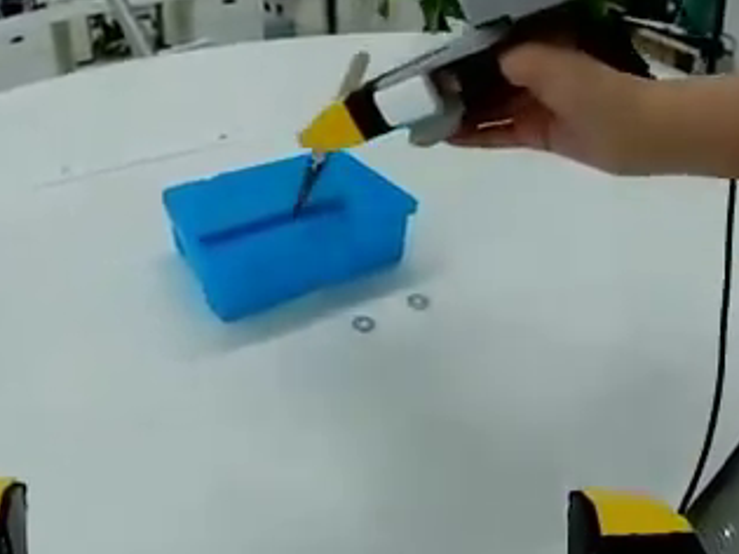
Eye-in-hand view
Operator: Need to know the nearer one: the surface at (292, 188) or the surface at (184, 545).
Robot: the surface at (184, 545)
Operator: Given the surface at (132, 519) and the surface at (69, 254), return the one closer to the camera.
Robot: the surface at (132, 519)
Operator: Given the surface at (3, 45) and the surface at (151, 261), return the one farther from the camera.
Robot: the surface at (3, 45)
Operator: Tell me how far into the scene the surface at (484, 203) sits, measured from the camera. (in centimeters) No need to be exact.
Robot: 49 cm
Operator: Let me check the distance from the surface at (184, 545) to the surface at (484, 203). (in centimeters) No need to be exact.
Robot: 40 cm
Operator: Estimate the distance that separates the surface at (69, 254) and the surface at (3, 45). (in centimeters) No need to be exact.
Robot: 234 cm
